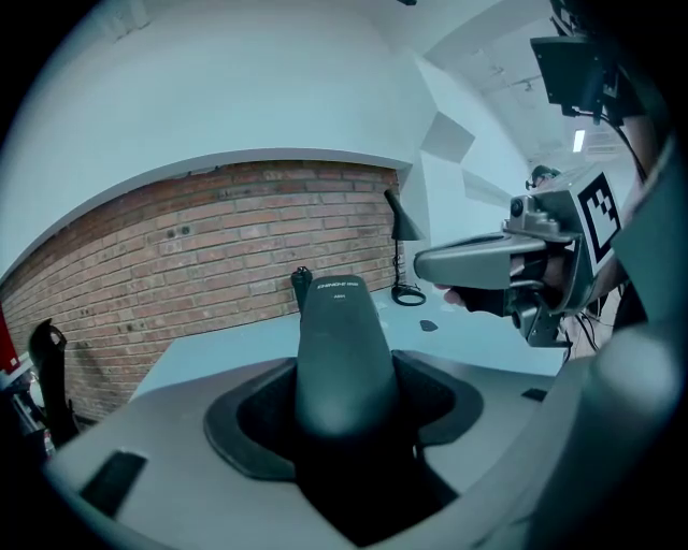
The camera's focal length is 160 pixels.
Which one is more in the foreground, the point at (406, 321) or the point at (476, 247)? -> point at (476, 247)
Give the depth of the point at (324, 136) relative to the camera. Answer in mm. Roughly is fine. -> 515
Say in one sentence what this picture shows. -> A fisheye view shows a hand-held gripper device with a black-and-white square marker near a pale table, with a brick wall behind.
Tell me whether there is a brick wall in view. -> Yes, there is a brick wall in the background.
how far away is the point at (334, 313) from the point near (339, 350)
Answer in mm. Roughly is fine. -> 26
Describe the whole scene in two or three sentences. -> A wide-angle camera looks past a dark grey gripper part toward a light-coloured table in front of a brick wall set in a white wall. A black lamp with a cone-shaped shade stands at the far side of the table. On the right is another gripper device carrying a black-and-white square marker, with more of the room visible behind it.
